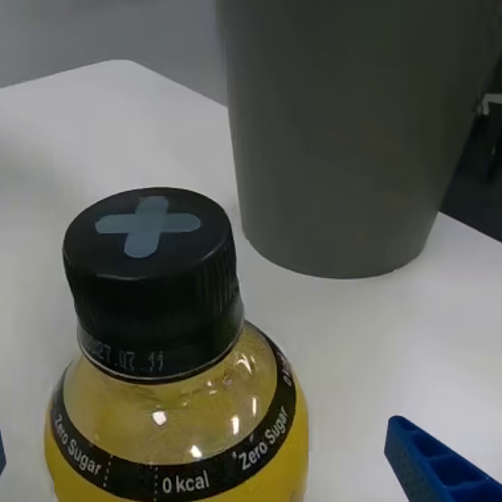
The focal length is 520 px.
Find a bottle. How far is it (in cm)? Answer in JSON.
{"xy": [168, 441], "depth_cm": 9.8}
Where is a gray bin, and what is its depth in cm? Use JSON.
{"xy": [349, 84], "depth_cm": 28.8}
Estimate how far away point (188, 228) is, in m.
0.086
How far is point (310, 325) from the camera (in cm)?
36.0
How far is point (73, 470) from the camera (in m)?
0.104
